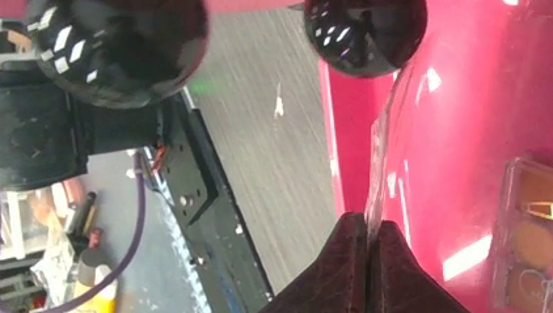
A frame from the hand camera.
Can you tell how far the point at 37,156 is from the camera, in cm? 41.9
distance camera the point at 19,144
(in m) 0.413
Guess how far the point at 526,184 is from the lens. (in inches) 7.6
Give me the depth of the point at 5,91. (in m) 0.405
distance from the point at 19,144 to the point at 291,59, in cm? 19.9
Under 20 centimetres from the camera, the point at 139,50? yes
